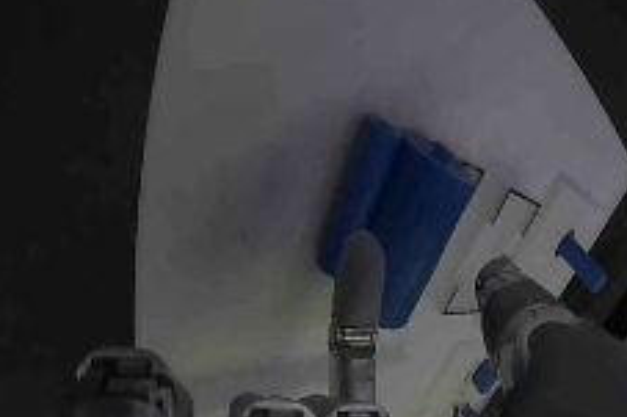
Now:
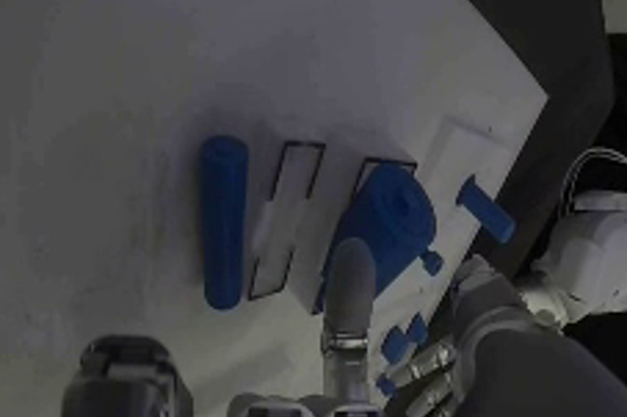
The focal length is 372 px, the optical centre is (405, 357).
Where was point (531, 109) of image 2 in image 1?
[622, 180]
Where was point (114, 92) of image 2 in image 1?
[349, 78]
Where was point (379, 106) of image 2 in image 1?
[513, 151]
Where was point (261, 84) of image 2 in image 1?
[440, 109]
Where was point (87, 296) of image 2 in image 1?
[282, 231]
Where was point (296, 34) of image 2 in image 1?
[469, 78]
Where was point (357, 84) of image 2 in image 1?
[501, 128]
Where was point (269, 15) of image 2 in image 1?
[455, 59]
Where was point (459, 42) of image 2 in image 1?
[574, 111]
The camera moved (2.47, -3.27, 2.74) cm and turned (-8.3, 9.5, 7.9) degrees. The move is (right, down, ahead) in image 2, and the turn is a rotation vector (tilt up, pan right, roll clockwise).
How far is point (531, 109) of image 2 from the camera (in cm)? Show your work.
In image 1: (622, 180)
Lens distortion: too large to triangulate
Estimated depth ≈ 27.6 cm
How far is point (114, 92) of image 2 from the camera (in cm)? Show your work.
In image 1: (349, 78)
Lens distortion: too large to triangulate
Estimated depth ≈ 6.6 cm
